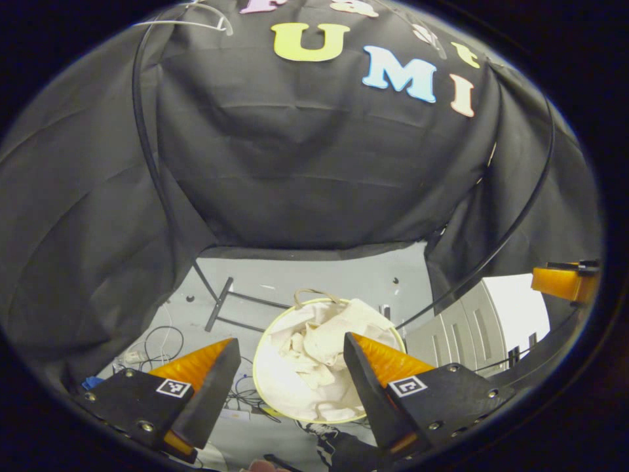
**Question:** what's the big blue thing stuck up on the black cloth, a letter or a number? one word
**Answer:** letter

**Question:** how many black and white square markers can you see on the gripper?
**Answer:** there are two markers.

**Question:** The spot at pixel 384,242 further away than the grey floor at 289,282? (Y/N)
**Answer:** Y.

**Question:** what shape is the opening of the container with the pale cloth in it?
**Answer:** round, like a circle

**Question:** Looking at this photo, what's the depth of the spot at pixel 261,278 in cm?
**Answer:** It's 109.7 centimetres away.

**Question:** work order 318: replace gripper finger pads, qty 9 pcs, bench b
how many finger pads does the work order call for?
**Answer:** 9 pcs

